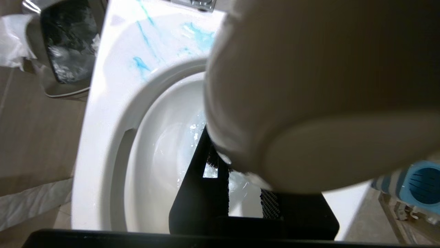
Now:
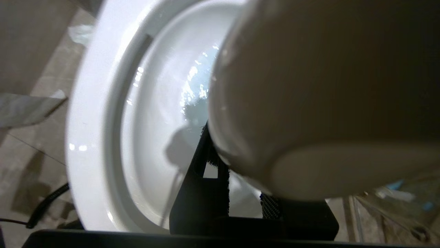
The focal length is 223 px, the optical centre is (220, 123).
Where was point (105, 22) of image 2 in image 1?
[87, 134]
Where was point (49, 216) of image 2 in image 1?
out of view
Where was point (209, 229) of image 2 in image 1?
on the gripper
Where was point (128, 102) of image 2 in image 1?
[126, 187]
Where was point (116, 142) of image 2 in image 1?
[120, 228]
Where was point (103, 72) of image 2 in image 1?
[92, 175]
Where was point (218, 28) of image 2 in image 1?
[195, 100]
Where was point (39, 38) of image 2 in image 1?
[69, 128]
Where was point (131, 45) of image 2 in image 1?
[112, 146]
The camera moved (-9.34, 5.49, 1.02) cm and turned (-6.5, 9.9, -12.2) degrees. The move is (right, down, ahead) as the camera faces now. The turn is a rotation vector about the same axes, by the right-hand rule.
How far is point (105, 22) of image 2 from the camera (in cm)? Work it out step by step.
Match in image 1: (87, 134)
Lens distortion: small
Corrected for the turn = (87, 134) rotated by (6.5, -9.9, 12.2) degrees = (31, 72)
Disparity in x = 31 - 105 = -74 px
Pixels from centre = 31 - 220 = -189 px
Depth = (focal length · move right - pixels from centre · move ahead) / disparity = (223 · (-9.34) - (-189) · 1.02) / (-74) = (-2082.82 - (-192.78)) / (-74) = -1890.04 / (-74) = 25.5 cm
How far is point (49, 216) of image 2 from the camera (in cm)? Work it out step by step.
Match in image 1: out of view, so can't triangulate
Depth ≈ 71.3 cm
